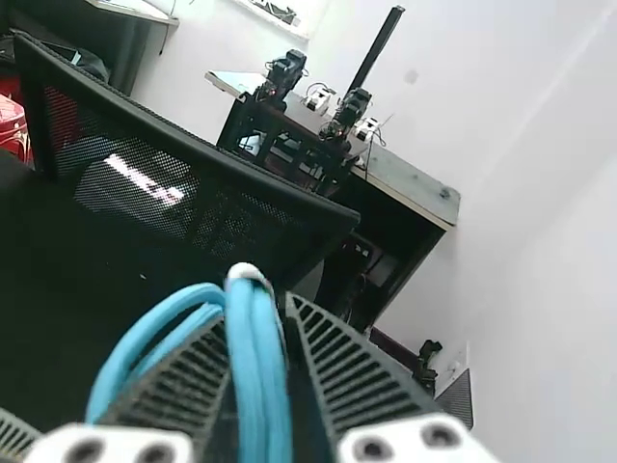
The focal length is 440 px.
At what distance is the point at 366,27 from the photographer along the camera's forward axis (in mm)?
1967

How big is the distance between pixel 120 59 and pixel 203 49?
403 mm

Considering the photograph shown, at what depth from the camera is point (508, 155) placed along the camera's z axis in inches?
78.98

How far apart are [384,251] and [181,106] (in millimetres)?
1367

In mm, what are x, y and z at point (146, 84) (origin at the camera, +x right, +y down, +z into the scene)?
(-848, -766, 2361)

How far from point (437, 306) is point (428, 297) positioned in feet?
0.18

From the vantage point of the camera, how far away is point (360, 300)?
193.0cm

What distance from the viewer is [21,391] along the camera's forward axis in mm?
387

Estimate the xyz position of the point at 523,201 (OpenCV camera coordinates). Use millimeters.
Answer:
(908, -106, 1816)

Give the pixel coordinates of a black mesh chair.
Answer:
(194, 193)

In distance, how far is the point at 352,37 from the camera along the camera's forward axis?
1998 mm

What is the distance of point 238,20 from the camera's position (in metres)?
2.12

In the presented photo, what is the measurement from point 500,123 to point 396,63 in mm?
533

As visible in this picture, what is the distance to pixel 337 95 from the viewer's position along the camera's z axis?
206.6 centimetres

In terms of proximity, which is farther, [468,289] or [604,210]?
[468,289]

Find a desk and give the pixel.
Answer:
(386, 164)

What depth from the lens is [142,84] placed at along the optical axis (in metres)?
2.37

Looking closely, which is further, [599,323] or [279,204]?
[599,323]

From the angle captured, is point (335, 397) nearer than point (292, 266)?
Yes

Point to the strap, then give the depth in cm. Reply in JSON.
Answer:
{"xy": [253, 387], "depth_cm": 9.8}
